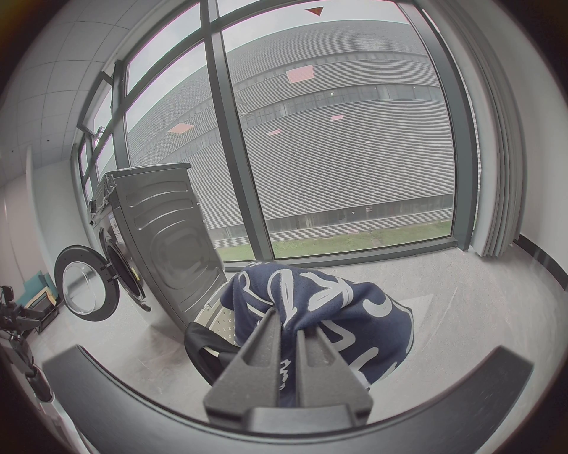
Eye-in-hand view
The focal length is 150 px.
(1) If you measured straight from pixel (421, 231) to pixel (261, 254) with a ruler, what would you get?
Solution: about 46.3 inches
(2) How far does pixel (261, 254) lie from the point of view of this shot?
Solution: about 40.9 inches
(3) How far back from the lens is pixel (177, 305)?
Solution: about 19.8 inches
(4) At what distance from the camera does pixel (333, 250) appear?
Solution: about 43.1 inches
